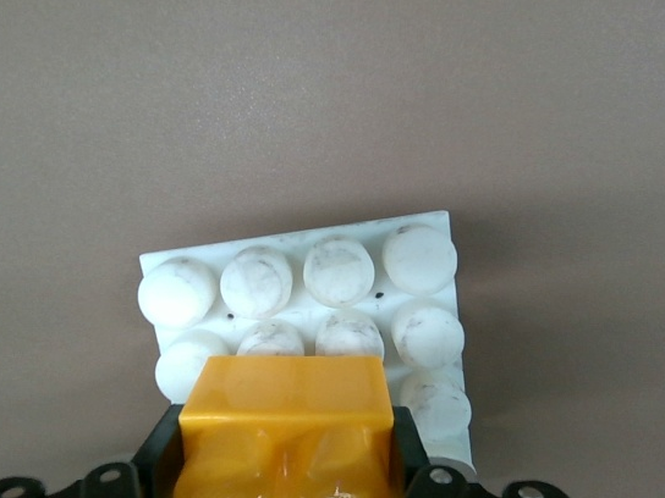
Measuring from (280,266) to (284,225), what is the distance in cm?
2.5

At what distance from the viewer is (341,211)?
200 mm

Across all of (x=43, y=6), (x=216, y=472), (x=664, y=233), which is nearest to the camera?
(x=216, y=472)

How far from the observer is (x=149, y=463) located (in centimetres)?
12.1

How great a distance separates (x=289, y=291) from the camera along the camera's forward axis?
184 millimetres

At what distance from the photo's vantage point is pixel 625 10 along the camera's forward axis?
189 millimetres

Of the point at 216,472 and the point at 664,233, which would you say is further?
the point at 664,233

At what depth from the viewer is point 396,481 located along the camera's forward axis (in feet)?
0.42

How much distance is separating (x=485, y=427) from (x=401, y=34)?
0.18 meters

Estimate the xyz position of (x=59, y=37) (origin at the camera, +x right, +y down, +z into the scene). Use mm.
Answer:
(-108, -84, 182)

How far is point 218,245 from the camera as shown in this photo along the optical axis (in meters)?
0.20

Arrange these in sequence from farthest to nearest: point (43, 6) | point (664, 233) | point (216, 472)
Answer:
point (664, 233), point (43, 6), point (216, 472)

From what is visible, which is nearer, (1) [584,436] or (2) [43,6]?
(2) [43,6]

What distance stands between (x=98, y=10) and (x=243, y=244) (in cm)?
10.8

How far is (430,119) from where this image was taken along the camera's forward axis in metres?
0.19

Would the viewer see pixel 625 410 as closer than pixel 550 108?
No

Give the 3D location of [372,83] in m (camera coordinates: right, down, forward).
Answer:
(0.016, -0.067, 0.190)

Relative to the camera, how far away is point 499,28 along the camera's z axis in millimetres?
188

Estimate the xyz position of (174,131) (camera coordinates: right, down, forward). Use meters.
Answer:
(-0.065, -0.048, 0.191)

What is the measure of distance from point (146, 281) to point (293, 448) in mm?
87

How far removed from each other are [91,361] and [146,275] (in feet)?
0.17

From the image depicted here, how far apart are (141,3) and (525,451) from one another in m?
0.26

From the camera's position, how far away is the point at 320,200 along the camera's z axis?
0.20 meters
